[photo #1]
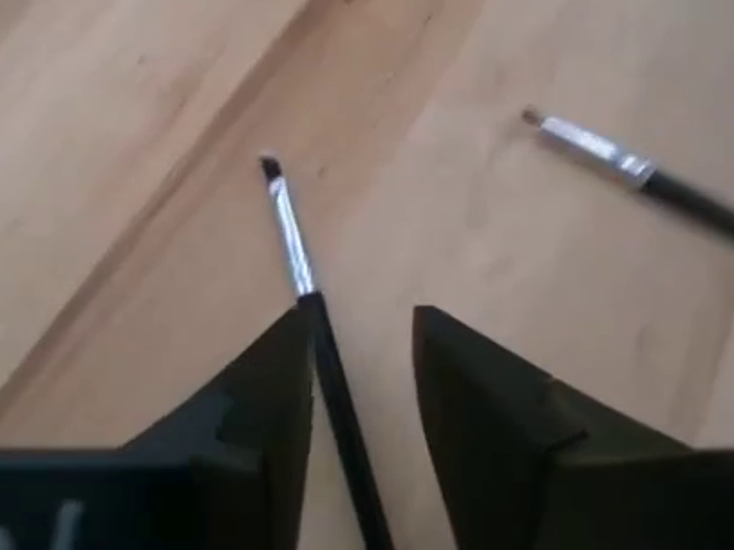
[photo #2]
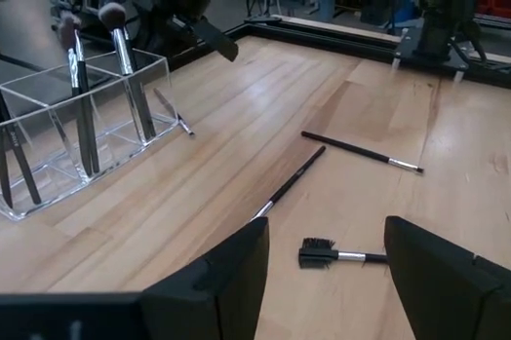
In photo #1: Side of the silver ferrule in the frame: right.
